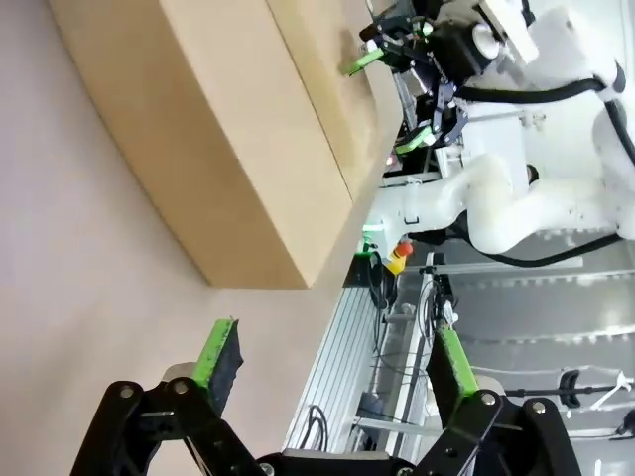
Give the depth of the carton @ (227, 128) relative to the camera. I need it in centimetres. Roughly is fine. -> About 19 centimetres
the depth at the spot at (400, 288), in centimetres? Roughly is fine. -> About 112 centimetres
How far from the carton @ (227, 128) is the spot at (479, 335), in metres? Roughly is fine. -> About 2.82 metres
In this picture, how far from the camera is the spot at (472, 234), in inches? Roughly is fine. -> About 27 inches
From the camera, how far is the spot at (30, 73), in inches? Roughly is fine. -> About 6 inches
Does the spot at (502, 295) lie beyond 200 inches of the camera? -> Nope
